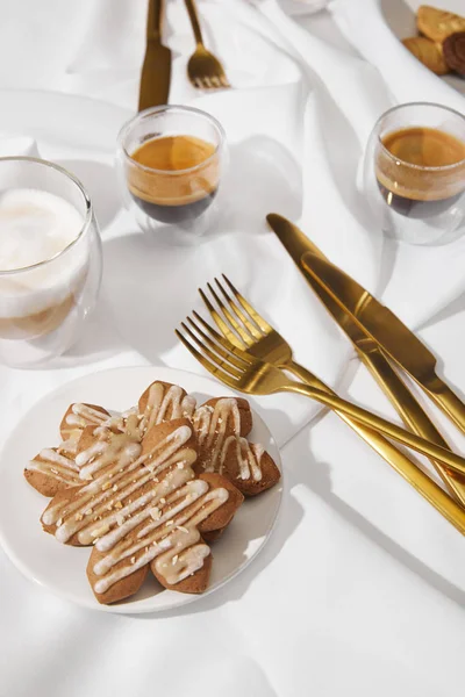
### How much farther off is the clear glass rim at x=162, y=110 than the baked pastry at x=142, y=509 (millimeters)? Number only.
150

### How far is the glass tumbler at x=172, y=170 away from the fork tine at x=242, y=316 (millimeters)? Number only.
90

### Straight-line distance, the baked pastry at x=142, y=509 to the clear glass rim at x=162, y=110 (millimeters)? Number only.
250

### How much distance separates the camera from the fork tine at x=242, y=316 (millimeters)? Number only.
618

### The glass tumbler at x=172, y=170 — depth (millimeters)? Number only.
643

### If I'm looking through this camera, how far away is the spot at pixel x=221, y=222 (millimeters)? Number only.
673

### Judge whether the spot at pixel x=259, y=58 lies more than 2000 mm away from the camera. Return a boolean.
false

